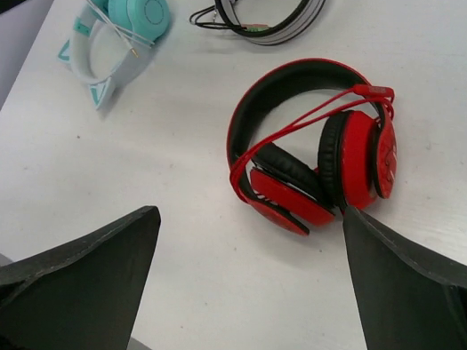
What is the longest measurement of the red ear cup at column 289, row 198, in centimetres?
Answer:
It measures roughly 7.9 centimetres.
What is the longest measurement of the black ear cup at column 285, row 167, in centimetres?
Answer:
It measures roughly 6.6 centimetres.
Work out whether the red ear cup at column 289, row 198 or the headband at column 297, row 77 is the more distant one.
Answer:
The farther one is the headband.
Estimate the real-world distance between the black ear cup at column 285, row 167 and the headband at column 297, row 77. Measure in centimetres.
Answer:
I'd say 13.3 centimetres.
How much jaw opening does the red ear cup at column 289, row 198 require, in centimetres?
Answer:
Roughly 1.9 centimetres.
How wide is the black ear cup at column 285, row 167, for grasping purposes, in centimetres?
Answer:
Approximately 2.1 centimetres.
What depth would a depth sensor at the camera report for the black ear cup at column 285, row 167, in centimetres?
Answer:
That's 28.7 centimetres.
